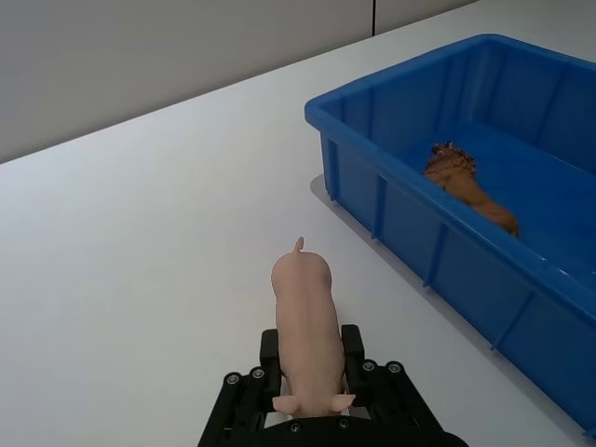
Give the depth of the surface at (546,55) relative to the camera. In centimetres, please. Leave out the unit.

25.0

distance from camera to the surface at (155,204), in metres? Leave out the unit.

0.275

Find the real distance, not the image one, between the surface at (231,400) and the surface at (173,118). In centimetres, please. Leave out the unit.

30.0

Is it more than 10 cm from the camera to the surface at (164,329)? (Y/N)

Y

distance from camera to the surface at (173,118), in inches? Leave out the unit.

14.2

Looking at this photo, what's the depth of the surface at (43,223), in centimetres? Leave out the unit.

26.4

